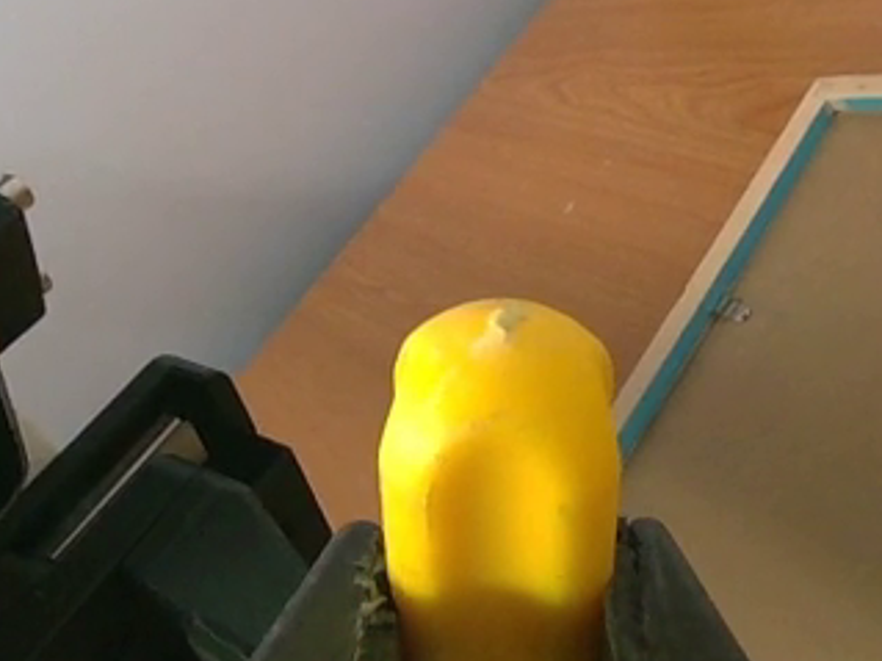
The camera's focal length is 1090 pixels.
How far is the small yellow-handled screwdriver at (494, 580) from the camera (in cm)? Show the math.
True span ≈ 1.6 cm
Opposite edges: (391, 580), (606, 580)
Span in the image = 606 - 391 = 215 px
Distance from the camera = focal length * true span / span in the image = 1090 * 1.6 / 215 = 8.1 cm
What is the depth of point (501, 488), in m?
0.074
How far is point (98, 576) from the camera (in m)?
0.148
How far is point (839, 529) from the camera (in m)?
0.357
